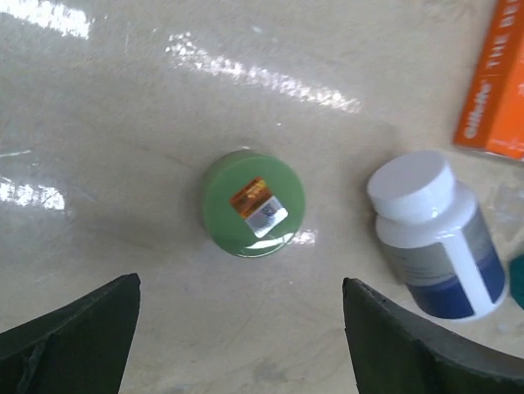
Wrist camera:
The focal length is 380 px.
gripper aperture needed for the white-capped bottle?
4.8 cm.
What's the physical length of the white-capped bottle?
9.3 cm.
